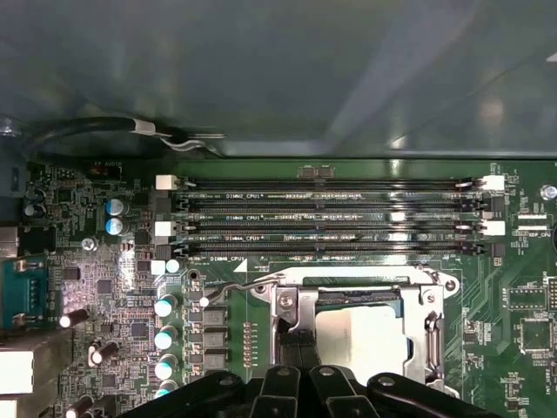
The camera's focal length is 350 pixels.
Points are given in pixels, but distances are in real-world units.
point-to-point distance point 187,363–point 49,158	10.9 centimetres
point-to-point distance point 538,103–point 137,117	12.4 centimetres
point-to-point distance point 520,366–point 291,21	19.7 centimetres
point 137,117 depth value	11.9 centimetres
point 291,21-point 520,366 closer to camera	point 291,21
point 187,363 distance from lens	16.6 centimetres
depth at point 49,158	12.9 centimetres
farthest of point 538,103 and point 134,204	point 134,204
